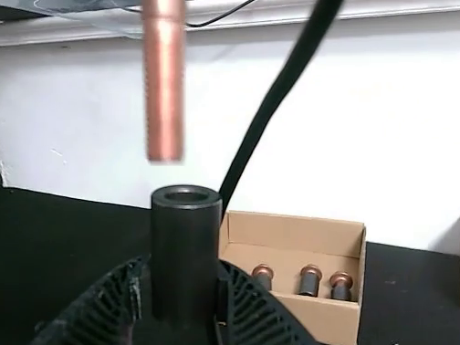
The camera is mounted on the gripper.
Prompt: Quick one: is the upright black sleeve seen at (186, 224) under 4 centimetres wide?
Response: Yes

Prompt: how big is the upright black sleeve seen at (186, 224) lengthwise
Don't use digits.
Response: Four centimetres

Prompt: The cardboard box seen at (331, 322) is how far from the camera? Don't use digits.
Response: Thirty-three centimetres

